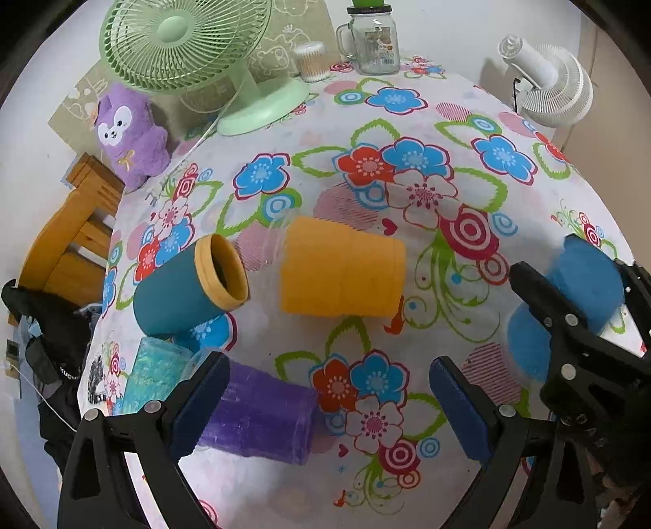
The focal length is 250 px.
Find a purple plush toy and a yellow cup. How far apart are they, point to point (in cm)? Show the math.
Purple plush toy: pixel (147, 151), depth ≈ 31.1 cm
Yellow cup: pixel (335, 269), depth ≈ 13.9 cm
Gap in the image plane ≈ 39.5 cm
Depth gap = 31.1 - 13.9 = 17.2 cm
Total distance = sqrt(gap in the image plane^2 + depth gap^2) = sqrt(39.5^2 + 17.2^2) = 43.1 cm
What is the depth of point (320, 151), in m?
0.261
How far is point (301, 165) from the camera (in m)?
0.259
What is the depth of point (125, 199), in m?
0.370
